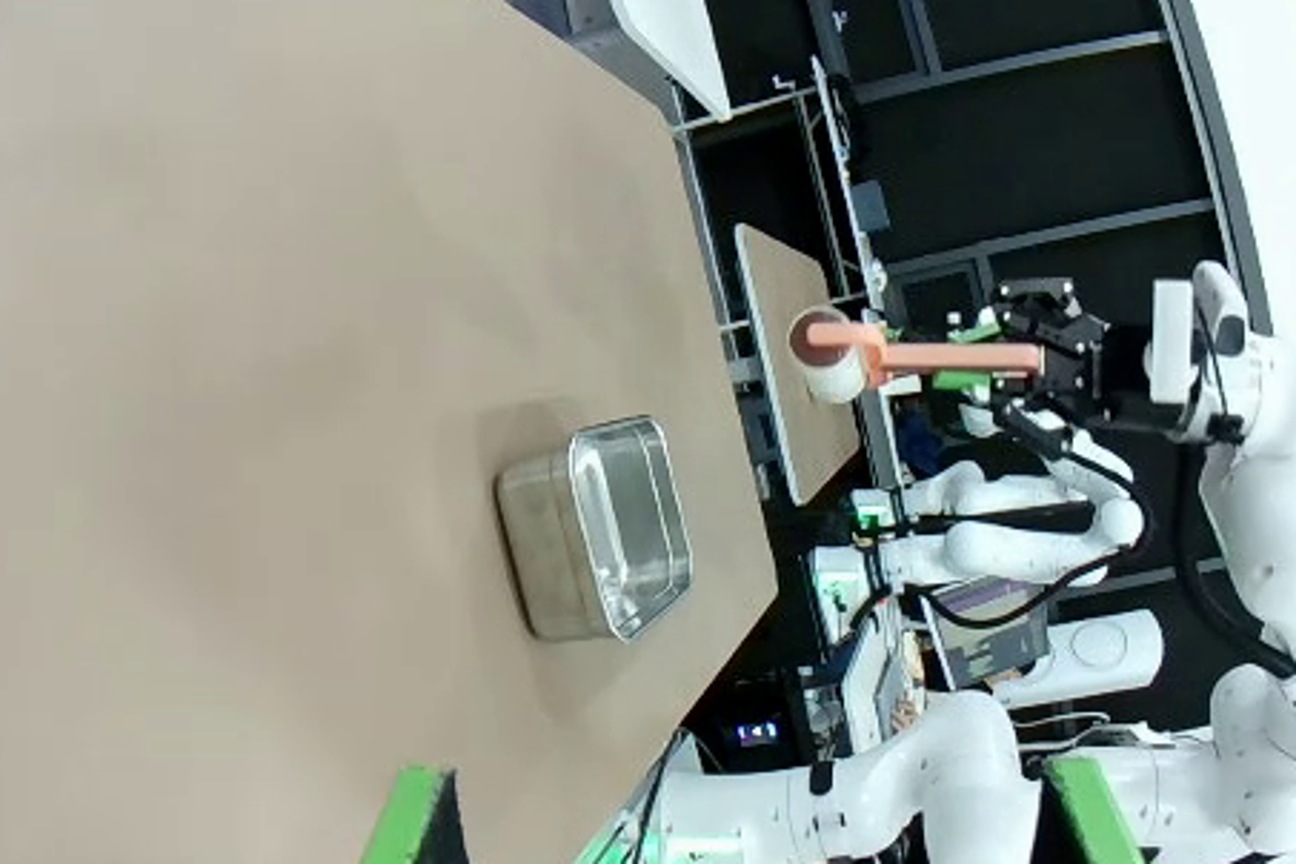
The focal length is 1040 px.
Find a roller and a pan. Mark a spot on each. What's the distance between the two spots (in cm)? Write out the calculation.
Roller: at (833, 353), depth ≈ 66.3 cm
Pan: at (599, 527), depth ≈ 60.8 cm
Gap across the image ≈ 18.1 cm
Depth gap = 66.3 - 60.8 = 5.5 cm
Straight-line distance = √(gap across the image² + depth gap²) = √(18.1² + 5.5²) = 18.9 cm
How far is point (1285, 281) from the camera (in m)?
3.559
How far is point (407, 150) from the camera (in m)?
0.557
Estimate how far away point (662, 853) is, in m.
1.052
